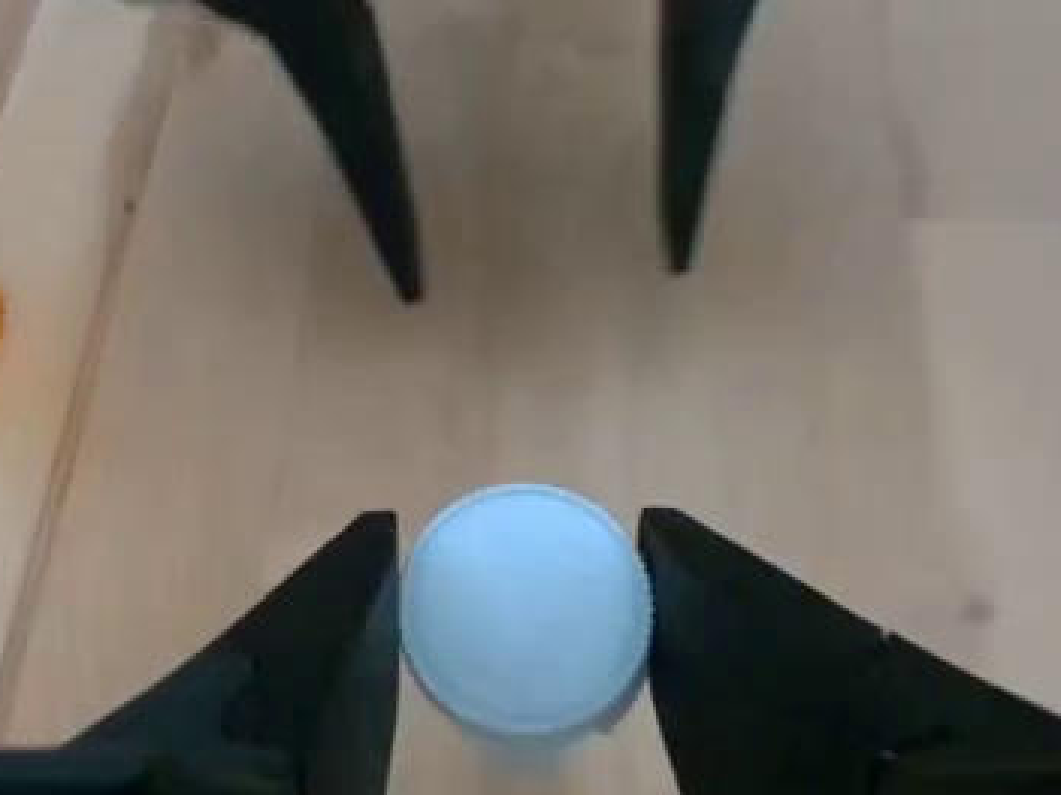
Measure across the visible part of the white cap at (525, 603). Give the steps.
Actual size ≈ 2.6 cm
Edges: (525, 485), (525, 745)
Apparent size = 745 - 485 = 260 px
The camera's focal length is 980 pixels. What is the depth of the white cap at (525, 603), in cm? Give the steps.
Distance from the camera = focal length * actual size / apparent size = 980 * 2.6 / 260 = 9.8 cm
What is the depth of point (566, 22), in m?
0.265
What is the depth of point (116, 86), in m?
0.268
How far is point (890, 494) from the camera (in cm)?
19.9
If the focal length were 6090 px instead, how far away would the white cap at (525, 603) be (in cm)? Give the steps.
Distance from the camera = focal length * actual size / apparent size = 6090 * 2.6 / 260 = 60.9 cm
